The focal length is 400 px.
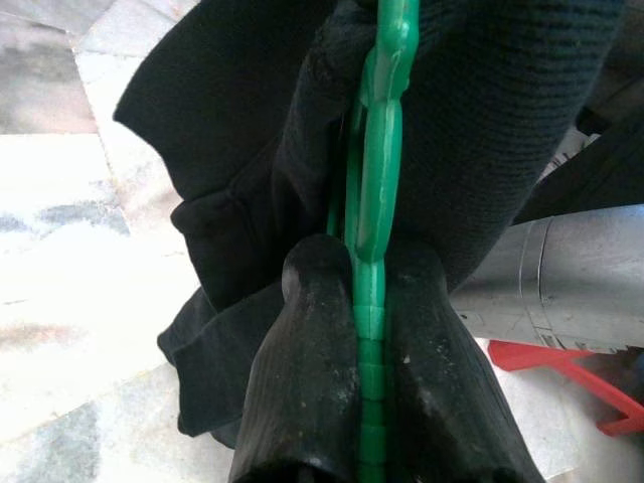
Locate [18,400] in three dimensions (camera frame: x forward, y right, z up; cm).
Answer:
(60.3, -46.1, -23.3)

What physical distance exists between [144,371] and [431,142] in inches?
27.71

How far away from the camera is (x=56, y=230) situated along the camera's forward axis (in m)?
0.721

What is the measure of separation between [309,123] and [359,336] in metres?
0.047

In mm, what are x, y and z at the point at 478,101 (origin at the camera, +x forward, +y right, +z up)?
(70, 27, 25)

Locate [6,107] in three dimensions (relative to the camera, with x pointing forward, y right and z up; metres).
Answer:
(0.796, -0.637, 0.279)

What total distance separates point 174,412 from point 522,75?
711 millimetres

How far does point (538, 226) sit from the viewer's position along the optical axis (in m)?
0.264

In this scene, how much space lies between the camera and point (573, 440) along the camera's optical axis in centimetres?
86.2

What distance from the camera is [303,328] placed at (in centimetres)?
6.2

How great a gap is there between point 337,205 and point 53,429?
700 millimetres

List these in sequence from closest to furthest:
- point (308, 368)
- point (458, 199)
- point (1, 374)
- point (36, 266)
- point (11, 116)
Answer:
point (308, 368) < point (458, 199) < point (1, 374) < point (36, 266) < point (11, 116)

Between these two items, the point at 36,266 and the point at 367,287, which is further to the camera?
the point at 36,266

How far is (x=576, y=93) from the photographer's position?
0.068m

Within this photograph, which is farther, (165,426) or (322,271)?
(165,426)

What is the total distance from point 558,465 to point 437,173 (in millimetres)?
995

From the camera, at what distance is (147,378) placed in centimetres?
66.1

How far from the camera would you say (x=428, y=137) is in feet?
0.263

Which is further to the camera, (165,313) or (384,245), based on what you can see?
(165,313)

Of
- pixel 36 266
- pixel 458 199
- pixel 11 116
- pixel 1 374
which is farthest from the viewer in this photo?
pixel 11 116

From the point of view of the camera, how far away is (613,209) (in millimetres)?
232

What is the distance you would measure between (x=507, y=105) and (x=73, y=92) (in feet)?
3.320

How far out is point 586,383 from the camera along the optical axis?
0.800 m
